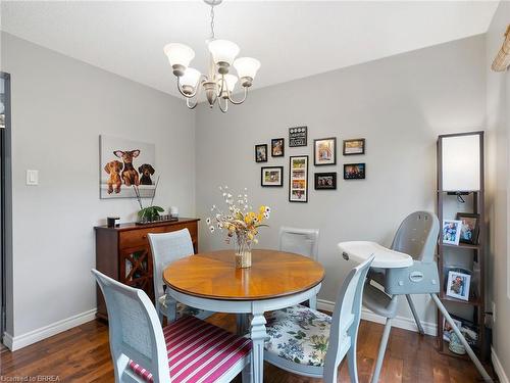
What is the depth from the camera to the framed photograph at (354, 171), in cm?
260.0
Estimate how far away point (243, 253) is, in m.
1.72
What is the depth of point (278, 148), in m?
3.05
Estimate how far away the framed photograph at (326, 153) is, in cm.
276.0
